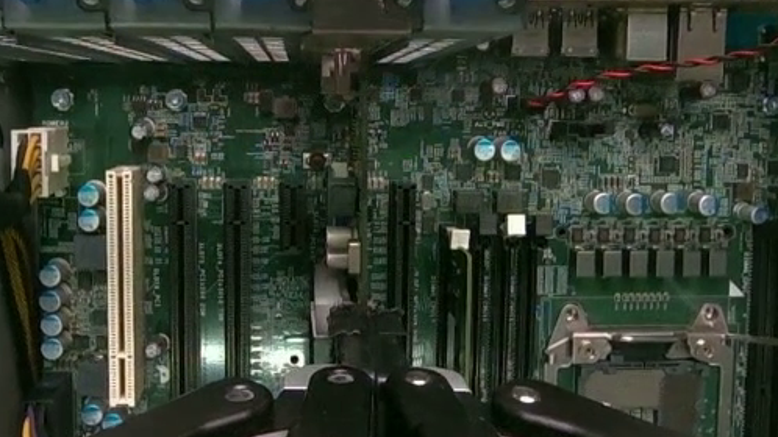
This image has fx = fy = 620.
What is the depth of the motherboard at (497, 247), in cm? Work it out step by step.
Actual span ≈ 27.4 cm
Endpoints: (39, 238), (750, 253)
Span in the image = √((750 - 39)² + (253 - 238)²) = 711 px
Depth = focal length × actual span / span in the image = 620 × 27.4 / 711 = 23.9 cm
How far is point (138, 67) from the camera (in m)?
0.227
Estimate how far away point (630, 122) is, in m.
0.235
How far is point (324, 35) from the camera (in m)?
0.127
